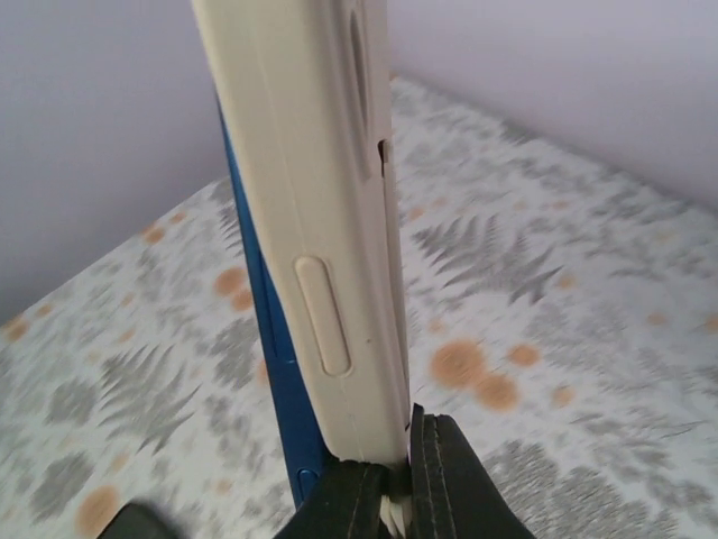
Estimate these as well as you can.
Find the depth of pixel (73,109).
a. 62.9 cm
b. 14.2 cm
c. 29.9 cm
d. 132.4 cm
a

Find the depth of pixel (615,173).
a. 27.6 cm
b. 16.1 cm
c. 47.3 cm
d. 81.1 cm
c

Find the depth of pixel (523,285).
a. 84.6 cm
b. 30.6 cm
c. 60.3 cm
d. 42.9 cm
d

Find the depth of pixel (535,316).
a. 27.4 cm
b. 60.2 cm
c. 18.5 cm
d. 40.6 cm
d

